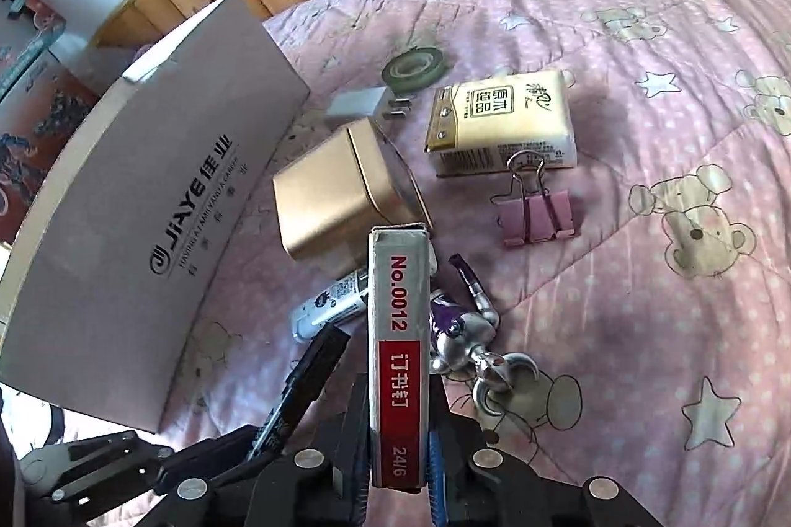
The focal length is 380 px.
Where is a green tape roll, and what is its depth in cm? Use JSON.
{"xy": [411, 71], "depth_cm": 24.9}
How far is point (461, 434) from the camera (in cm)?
9.2
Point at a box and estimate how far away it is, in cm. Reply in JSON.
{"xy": [397, 250], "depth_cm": 9.3}
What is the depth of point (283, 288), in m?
0.211
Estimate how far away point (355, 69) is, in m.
0.293
